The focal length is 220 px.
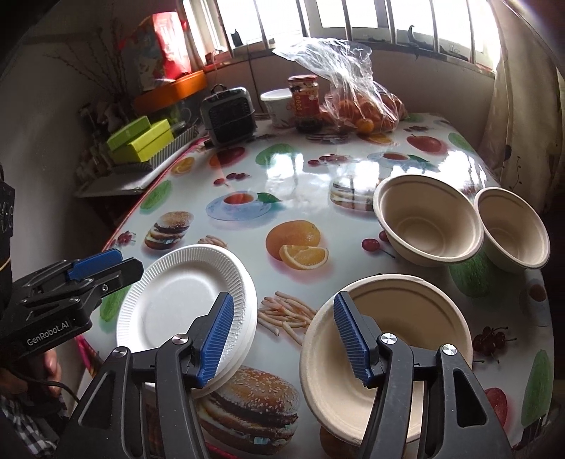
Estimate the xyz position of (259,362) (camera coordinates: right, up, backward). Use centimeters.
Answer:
(-2.1, -11.0, -17.4)

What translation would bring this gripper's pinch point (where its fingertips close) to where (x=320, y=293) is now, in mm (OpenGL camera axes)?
(37, -16, -79)

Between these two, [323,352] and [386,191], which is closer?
[323,352]

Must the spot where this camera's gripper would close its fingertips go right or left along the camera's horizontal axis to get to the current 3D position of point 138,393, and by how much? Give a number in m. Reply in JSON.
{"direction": "left", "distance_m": 0.055}

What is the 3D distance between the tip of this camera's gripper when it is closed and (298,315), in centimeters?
7.8

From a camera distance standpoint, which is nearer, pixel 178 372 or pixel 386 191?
pixel 178 372

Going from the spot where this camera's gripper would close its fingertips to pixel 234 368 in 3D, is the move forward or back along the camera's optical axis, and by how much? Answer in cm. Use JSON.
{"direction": "forward", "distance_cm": 3.1}

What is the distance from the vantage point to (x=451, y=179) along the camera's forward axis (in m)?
0.28

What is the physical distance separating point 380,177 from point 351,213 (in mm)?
99

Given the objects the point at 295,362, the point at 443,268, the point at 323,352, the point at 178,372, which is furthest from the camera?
the point at 443,268

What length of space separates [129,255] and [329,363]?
0.35 meters

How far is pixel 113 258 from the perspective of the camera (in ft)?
0.53

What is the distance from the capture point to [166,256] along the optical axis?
0.830ft

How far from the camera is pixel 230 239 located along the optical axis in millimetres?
279

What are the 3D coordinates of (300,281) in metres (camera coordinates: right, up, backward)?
(0.019, -0.043, -0.221)

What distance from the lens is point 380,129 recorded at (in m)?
0.39

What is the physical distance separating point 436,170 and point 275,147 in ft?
1.05

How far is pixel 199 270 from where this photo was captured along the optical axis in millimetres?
237

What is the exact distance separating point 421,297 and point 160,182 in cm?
53.8

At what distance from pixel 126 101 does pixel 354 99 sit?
0.95m

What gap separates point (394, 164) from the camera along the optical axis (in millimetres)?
325

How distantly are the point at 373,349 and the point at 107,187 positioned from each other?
884 mm

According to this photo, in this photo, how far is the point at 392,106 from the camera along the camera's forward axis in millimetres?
389

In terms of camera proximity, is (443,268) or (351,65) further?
(351,65)

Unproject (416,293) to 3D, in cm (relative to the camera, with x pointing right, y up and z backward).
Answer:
(10.8, -4.3, -14.7)

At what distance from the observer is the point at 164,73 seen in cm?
50.3

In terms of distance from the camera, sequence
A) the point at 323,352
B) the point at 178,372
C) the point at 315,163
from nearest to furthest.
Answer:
the point at 178,372 → the point at 323,352 → the point at 315,163
